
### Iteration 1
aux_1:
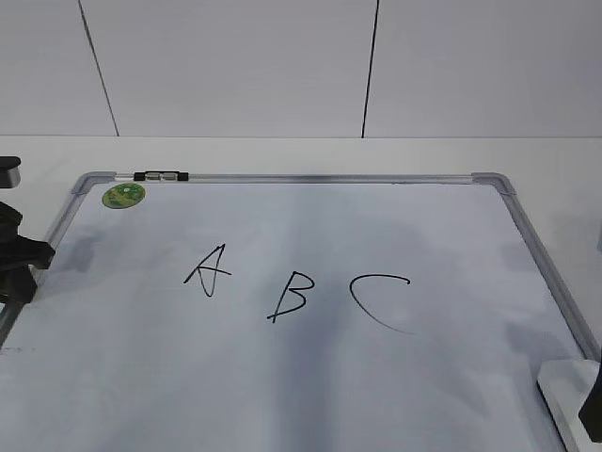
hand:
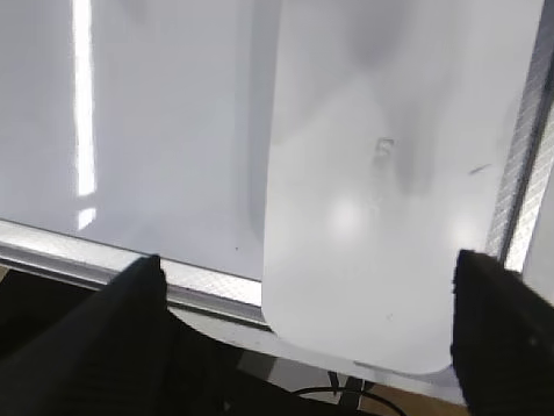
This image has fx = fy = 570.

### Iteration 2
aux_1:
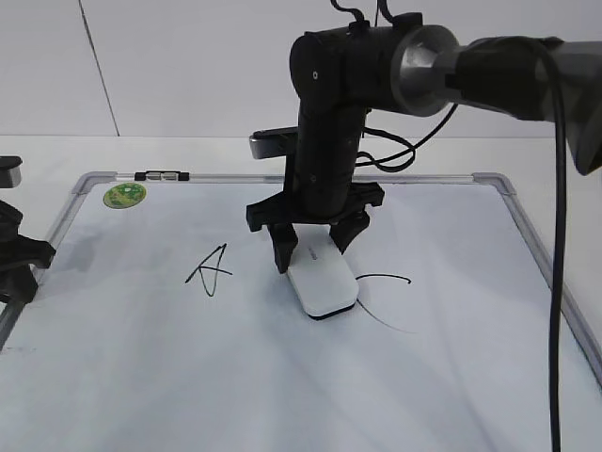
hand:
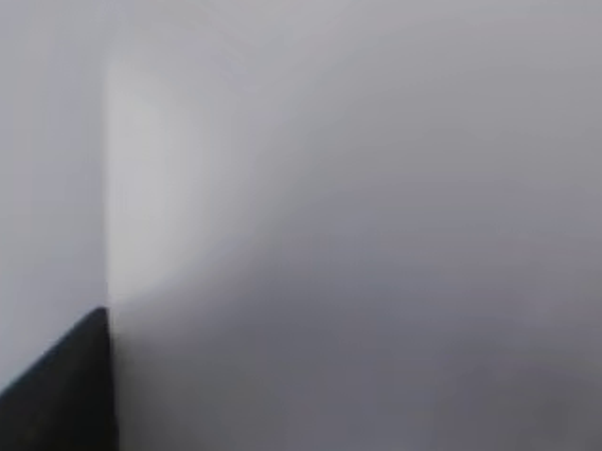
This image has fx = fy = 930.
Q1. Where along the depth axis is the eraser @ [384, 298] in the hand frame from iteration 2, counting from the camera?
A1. 10.3 cm

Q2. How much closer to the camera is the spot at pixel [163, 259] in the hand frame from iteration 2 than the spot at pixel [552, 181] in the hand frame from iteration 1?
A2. 7.0 cm

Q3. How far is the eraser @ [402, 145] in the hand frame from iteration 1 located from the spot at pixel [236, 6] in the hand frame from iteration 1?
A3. 7.2 cm

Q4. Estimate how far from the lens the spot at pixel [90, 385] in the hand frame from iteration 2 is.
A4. 10.0 cm

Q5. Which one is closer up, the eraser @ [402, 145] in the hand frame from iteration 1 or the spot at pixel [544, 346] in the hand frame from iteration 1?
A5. the spot at pixel [544, 346] in the hand frame from iteration 1

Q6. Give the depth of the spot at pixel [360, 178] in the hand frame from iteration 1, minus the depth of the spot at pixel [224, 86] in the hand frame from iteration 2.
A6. 5.0 cm

